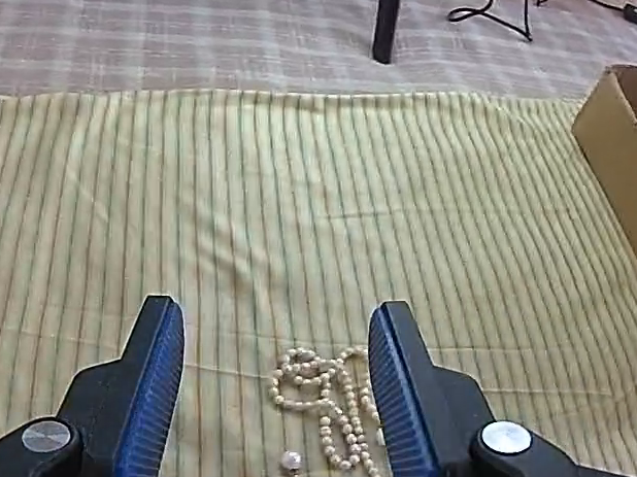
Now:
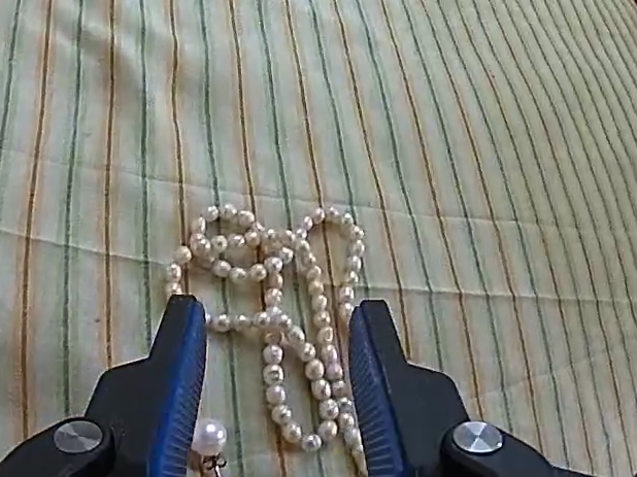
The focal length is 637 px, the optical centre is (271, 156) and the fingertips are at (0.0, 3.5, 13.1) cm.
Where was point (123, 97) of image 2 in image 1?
[242, 294]
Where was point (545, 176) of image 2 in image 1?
[511, 317]
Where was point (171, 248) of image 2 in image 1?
[272, 371]
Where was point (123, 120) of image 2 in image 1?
[243, 307]
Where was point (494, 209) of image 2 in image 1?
[474, 342]
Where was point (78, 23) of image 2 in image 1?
[213, 252]
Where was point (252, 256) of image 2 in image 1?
[314, 373]
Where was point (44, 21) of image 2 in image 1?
[194, 252]
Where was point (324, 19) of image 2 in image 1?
[355, 238]
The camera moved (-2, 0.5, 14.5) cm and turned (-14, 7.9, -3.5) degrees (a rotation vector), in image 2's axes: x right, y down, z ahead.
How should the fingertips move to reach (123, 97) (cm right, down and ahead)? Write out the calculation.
Same point in image 1: (242, 294)
Lens distortion: too large to triangulate
Depth by eye ≈ 16.4 cm
Right of the camera = (x - centre x) · depth / focal length = (123 - 271) · 16.4 / 637 = -3.8 cm
Down from the camera = (y - centre y) · depth / focal length = (97 - 156) · 16.4 / 637 = -1.5 cm
From the fingertips = (right, down, depth) - fingertips = (-3.8, -1.5, 16.4) - (0.0, 3.5, 13.1) = (-3.8, -5.0, 3.3) cm
Would the fingertips close on that exact spot? no
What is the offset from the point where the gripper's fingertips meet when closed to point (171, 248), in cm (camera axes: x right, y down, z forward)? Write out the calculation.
Same point in image 1: (272, 371)
Lens distortion: too large to triangulate
Depth by eye ≈ 14.8 cm
Right of the camera = (x - centre x) · depth / focal length = (171 - 271) · 14.8 / 637 = -2.3 cm
Down from the camera = (y - centre y) · depth / focal length = (248 - 156) · 14.8 / 637 = 2.1 cm
From the fingertips = (right, down, depth) - fingertips = (-2.3, 2.1, 14.8) - (0.0, 3.5, 13.1) = (-2.3, -1.4, 1.7) cm
Would the fingertips close on that exact spot? no
